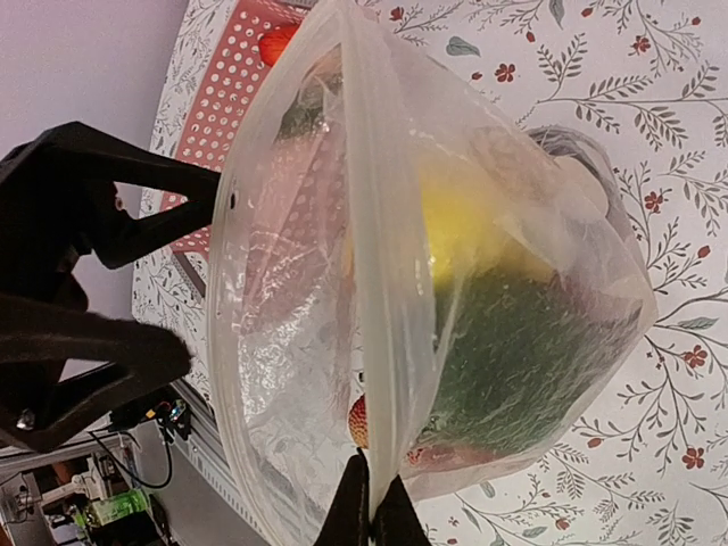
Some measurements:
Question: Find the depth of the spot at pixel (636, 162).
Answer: 0.205 meters

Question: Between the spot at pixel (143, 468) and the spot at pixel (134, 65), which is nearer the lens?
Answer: the spot at pixel (134, 65)

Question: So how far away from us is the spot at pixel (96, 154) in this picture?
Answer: 0.112 meters

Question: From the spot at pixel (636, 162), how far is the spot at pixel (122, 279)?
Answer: 0.846 meters

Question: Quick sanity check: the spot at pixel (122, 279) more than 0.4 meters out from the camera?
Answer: yes

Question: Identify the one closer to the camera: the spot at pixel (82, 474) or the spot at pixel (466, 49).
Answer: the spot at pixel (466, 49)

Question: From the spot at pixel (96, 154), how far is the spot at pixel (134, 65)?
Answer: 0.667 meters

